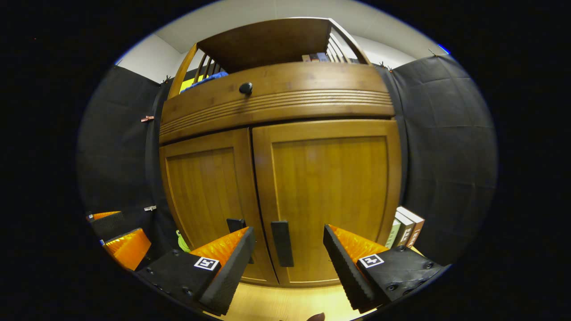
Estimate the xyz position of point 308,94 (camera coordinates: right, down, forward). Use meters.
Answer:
(0.039, -0.143, 0.229)

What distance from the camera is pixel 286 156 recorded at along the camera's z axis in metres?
0.238

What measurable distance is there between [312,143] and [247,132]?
12.0 cm

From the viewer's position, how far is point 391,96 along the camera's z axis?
75.5 cm

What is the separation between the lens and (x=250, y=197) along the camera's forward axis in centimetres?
25.5

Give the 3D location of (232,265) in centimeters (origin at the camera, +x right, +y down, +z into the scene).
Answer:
(-3.8, 8.1, 7.0)

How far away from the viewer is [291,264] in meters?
0.250

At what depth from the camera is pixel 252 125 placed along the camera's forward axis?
0.818 feet

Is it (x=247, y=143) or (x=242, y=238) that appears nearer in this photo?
(x=242, y=238)

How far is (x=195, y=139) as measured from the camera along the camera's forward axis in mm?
255

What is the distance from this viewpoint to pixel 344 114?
22.7cm

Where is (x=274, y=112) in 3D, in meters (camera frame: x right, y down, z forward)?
(-0.021, -0.105, 0.238)

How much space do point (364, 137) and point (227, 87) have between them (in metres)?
0.297

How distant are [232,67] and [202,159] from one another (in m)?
0.724

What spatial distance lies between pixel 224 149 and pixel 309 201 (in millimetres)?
191

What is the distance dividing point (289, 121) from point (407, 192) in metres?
1.069

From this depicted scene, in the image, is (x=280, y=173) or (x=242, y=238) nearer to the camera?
(x=242, y=238)

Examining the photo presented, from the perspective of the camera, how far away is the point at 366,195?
0.749 ft

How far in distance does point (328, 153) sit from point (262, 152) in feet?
0.368

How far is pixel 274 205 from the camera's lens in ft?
0.810
